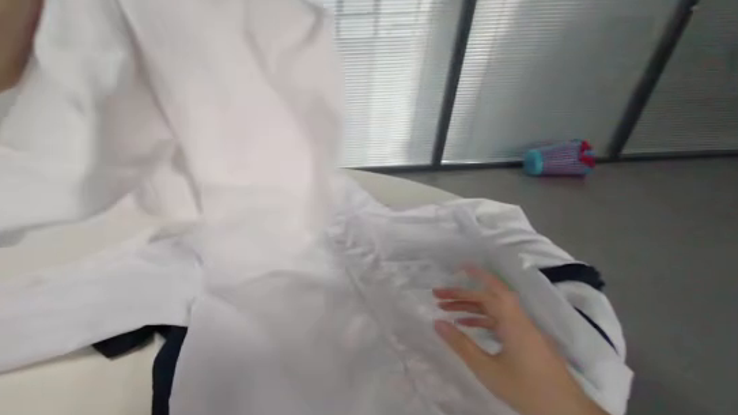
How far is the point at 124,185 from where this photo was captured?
0.604 feet

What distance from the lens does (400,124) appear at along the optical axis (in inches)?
270.56

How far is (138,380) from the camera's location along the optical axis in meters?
0.39

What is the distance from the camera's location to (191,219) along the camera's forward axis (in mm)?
280

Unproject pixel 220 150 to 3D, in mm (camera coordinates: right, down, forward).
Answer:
(-88, -45, 241)

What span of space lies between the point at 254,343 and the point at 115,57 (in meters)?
0.36

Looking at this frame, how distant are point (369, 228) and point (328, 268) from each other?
0.12 metres

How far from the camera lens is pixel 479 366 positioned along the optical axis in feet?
1.17

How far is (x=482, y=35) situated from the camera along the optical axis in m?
2.75

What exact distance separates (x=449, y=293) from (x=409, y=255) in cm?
17.4

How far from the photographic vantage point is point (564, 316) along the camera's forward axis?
19.72 inches

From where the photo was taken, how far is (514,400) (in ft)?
1.13

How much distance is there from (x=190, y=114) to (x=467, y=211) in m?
0.56

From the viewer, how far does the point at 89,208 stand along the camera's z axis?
0.18m

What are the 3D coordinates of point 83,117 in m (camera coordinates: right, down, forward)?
(-0.131, -0.055, 0.173)

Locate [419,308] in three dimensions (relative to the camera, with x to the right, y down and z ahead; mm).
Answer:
(50, 146, 507)
